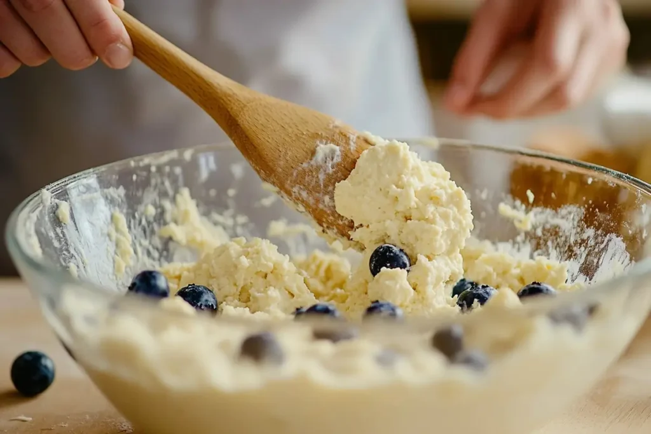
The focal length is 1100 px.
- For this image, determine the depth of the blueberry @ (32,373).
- 0.413 meters
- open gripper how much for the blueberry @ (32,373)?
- 0.016 meters
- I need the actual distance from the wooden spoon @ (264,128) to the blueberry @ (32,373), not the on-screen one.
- 0.127 meters
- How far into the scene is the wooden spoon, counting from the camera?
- 0.427 meters
